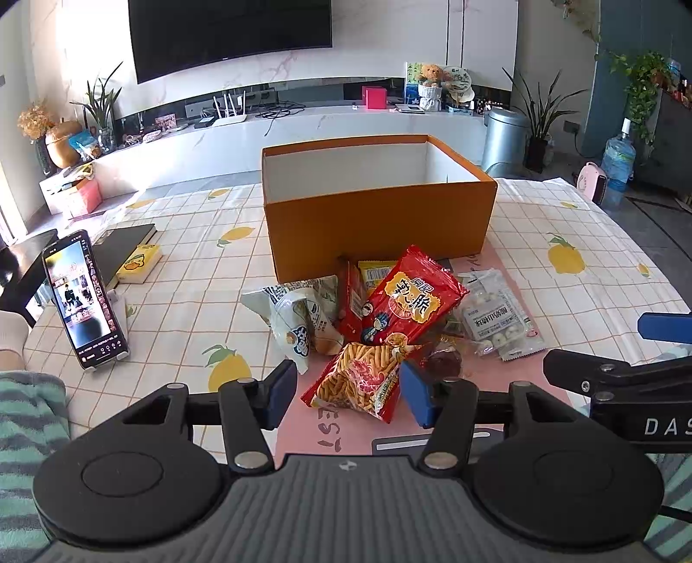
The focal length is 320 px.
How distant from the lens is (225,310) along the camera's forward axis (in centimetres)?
36.6

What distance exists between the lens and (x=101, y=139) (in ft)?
4.698

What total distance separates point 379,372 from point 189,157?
6.039 feet

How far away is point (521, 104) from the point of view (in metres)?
1.674

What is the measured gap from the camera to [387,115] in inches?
60.95

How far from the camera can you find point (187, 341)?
0.332 metres

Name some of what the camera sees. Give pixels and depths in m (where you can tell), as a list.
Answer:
- red packet [409,303]: 0.298 m
- orange stick-snack packet [359,381]: 0.236 m
- phone [84,299]: 0.273 m
- striped sleeve [26,416]
- white-green packet [299,321]: 0.281 m
- lemon-print tablecloth [562,282]: 0.392 m

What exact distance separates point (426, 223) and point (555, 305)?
205 millimetres

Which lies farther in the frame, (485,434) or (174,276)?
(174,276)

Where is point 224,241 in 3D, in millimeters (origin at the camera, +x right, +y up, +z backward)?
(-194, 78, -476)

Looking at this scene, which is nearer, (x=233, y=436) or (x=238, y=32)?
(x=233, y=436)

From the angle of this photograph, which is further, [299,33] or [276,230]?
[299,33]

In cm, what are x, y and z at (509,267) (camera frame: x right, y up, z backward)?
(23.0, 3.2, -41.8)

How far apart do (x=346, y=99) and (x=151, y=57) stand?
1.234 meters

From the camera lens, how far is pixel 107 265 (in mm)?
416

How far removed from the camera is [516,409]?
78 millimetres

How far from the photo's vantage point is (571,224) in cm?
51.3

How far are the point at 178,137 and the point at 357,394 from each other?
1839 mm
